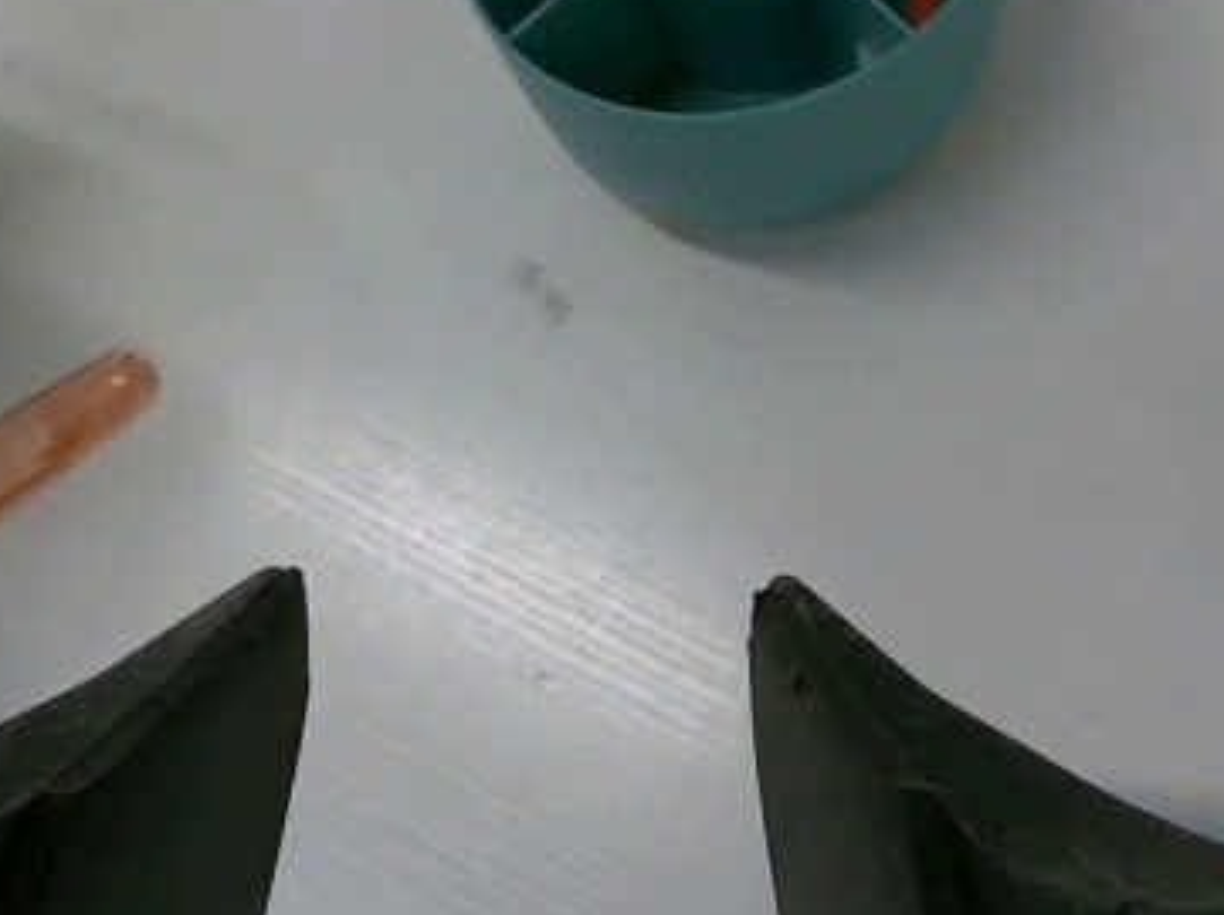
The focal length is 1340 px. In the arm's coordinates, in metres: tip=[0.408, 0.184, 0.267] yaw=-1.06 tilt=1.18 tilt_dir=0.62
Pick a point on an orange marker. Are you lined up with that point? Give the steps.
Orange marker: at (83, 408)
Where the gripper would land, going straight down: (780, 744)
Offset right in the image ≈ -0.228 m
Offset up in the image ≈ 0.112 m
Image right, in the arm's axes = (cos(yaw), sin(yaw)) = (cos(-1.06), sin(-1.06)) = (0.489, -0.872)
Image up, in the arm's axes = (-sin(yaw), cos(yaw)) = (0.872, 0.489)
Move = offset right × image right + offset up × image up = -0.228 × (0.489, -0.872) + 0.112 × (0.872, 0.489) = (-0.014, 0.254) m
Target = tip + move = (0.408, 0.184) + (-0.014, 0.254) = (0.394, 0.438) m
Length of the move = √((-0.014)² + 0.254²) = 0.254 m
Lined up (within 0.02 m)? 0.254 ≥ 0.02, so no
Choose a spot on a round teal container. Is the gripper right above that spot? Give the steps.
Round teal container: at (717, 52)
Where the gripper would land, going straight down: (780, 744)
Offset right in the image ≈ -0.003 m
Offset up in the image ≈ 0.186 m
Image right, in the arm's axes = (cos(yaw), sin(yaw)) = (cos(-1.06), sin(-1.06)) = (0.489, -0.872)
Image up, in the arm's axes = (-sin(yaw), cos(yaw)) = (0.872, 0.489)
Move = offset right × image right + offset up × image up = -0.003 × (0.489, -0.872) + 0.186 × (0.872, 0.489) = (0.161, 0.094) m
Target = tip + move = (0.408, 0.184) + (0.161, 0.094) = (0.569, 0.278) m
Length of the move = √(0.161² + 0.094²) = 0.186 m
Lined up (within 0.02 m)? 0.186 ≥ 0.02, so no
